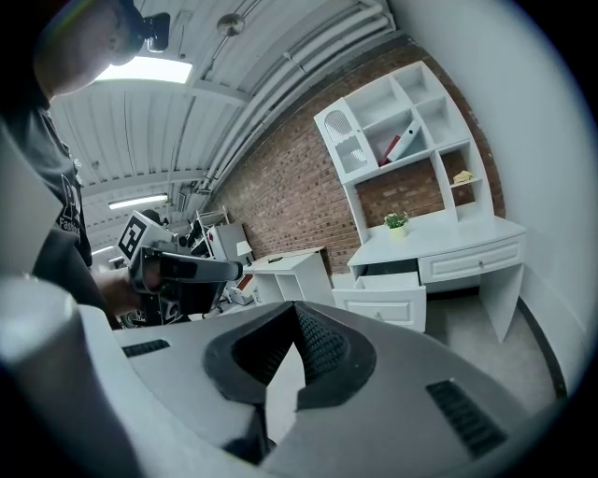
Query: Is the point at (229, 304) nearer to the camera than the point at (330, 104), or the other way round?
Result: The point at (330, 104)
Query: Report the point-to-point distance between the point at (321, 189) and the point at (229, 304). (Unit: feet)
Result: 8.8 feet
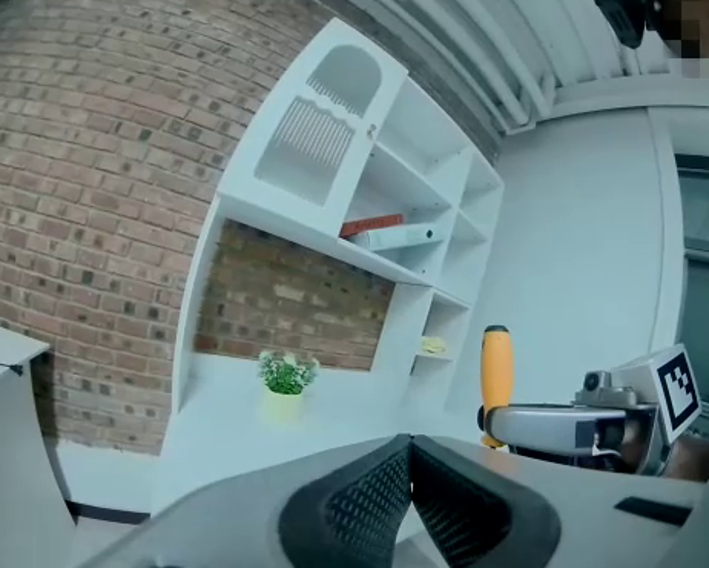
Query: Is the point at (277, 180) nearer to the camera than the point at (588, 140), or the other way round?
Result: The point at (277, 180)
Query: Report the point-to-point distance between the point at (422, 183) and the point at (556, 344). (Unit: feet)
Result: 3.0 feet
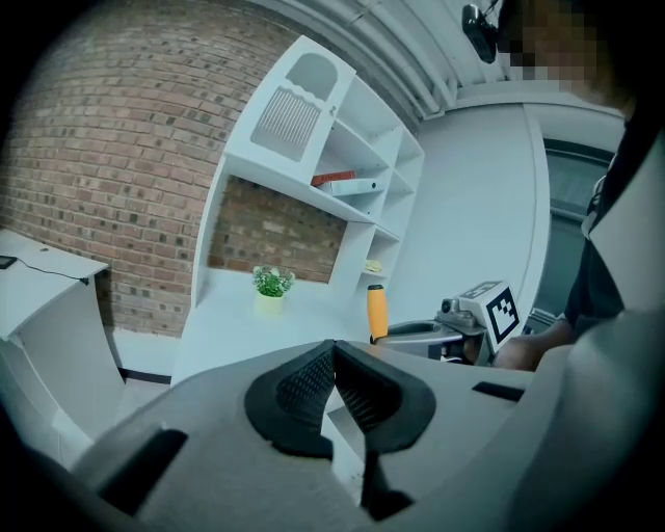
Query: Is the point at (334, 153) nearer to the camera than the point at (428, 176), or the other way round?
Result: The point at (334, 153)
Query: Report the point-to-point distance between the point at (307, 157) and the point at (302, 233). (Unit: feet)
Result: 1.5 feet
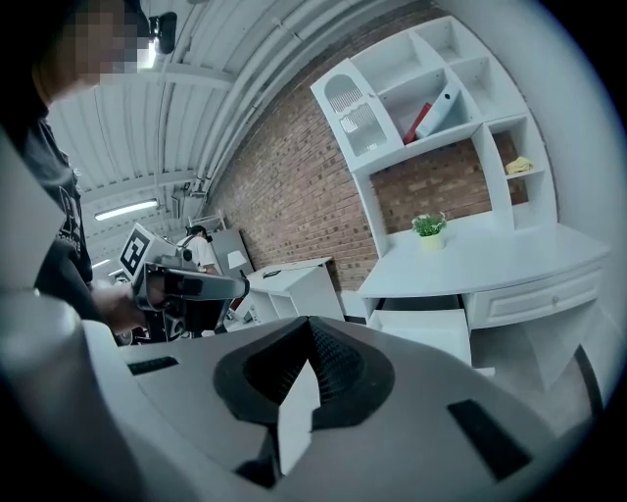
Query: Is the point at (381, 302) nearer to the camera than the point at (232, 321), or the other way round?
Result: The point at (381, 302)
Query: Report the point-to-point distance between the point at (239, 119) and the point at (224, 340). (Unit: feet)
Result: 6.8 feet
